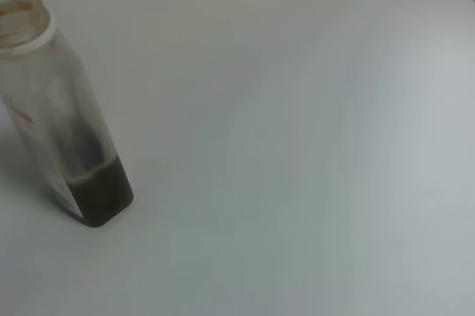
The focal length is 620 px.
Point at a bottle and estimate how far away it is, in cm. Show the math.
Pixel: (54, 112)
Edges: (15, 124), (91, 83)
Size in the image = √((91 − 15)² + (124 − 83)²) = 86 px
Physical size ≈ 5.1 cm
Depth = focal length × physical size ÷ size in the image = 620 × 5.1 ÷ 86 = 36.8 cm
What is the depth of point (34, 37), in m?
0.315
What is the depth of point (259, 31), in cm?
55.6
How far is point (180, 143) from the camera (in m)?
0.474
